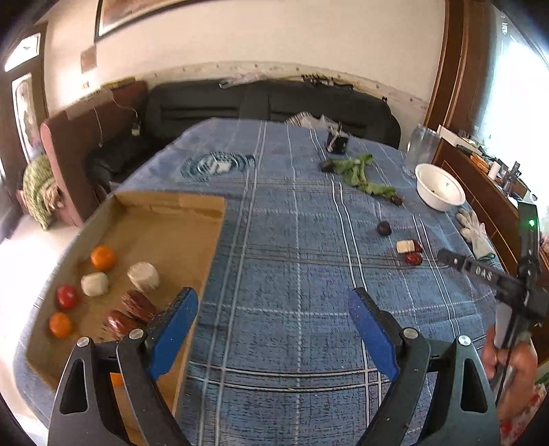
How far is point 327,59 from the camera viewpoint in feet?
3.530

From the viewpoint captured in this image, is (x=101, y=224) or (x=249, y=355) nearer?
(x=249, y=355)

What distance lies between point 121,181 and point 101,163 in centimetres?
22.8

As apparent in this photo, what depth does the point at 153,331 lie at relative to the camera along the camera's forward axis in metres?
0.069

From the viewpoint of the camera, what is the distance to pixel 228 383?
15.3 centimetres

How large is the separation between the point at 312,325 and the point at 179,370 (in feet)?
0.466

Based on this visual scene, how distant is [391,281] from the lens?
0.250m

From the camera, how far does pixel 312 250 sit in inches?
10.97

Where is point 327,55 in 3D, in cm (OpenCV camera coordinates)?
(37.2, -122.2, 105.7)

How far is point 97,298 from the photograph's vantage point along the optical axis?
0.179 m

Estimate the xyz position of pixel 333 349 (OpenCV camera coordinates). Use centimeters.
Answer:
(6.1, 12.1, 18.5)

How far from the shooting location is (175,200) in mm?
283

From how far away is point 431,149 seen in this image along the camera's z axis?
43.4cm

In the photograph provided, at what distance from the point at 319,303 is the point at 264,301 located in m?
0.062

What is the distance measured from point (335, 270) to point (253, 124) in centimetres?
54.4

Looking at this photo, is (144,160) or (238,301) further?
(144,160)

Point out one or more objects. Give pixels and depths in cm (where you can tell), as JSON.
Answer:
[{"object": "black sofa", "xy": [270, 106], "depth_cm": 115.9}, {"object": "small tomato", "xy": [66, 296]}, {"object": "cardboard tray", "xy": [164, 223], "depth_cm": 28.1}, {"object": "small dark container", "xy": [338, 140], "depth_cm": 48.9}]

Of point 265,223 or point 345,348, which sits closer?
point 345,348
